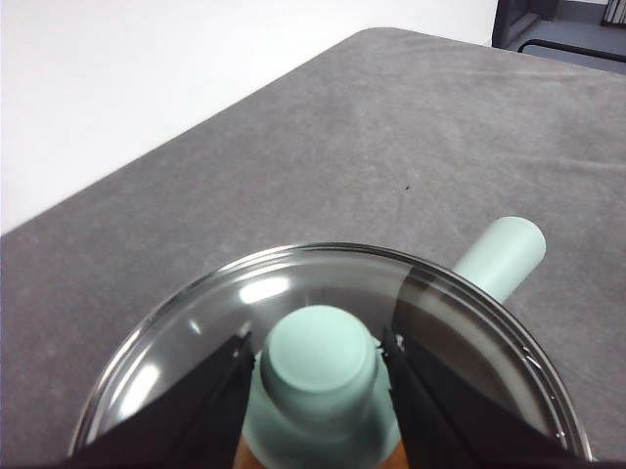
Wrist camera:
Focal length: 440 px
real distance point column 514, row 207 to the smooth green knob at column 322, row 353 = 36.8 cm.
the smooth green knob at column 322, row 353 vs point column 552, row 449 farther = The smooth green knob at column 322, row 353.
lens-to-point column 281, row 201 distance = 45.4 cm.
